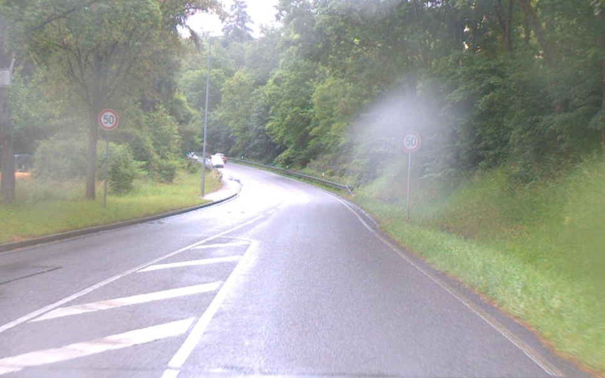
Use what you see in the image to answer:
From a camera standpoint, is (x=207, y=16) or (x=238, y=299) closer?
(x=238, y=299)

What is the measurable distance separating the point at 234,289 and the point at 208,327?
350cm

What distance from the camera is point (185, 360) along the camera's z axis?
829 cm

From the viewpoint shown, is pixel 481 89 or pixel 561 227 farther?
pixel 481 89

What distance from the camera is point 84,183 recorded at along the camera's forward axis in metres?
38.7

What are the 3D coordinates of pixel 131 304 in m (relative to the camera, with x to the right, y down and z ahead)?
(-1.95, 1.25, 11.75)

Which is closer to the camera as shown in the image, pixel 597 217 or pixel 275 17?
pixel 597 217

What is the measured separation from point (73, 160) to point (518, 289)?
36.7 metres

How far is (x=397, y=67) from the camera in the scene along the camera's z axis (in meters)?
57.8

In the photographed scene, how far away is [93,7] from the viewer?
28.2 meters

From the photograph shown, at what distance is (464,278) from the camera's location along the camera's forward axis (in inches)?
580

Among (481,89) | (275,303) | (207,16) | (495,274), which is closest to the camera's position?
(275,303)

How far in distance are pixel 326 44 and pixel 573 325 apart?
47177 mm

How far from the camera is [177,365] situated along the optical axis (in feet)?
26.5

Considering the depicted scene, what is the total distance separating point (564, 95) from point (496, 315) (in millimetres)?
19576

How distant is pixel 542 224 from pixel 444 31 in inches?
1304

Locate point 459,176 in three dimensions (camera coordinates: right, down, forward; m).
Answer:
(7.15, -0.57, 46.19)

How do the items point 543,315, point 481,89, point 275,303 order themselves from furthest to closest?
point 481,89 > point 275,303 > point 543,315

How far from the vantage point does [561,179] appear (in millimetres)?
26666

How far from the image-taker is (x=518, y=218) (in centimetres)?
2798

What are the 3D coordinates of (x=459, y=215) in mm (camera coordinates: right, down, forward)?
(5403, 871, 35096)

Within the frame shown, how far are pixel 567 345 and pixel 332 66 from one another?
173 feet

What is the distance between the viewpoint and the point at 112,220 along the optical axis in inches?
1093
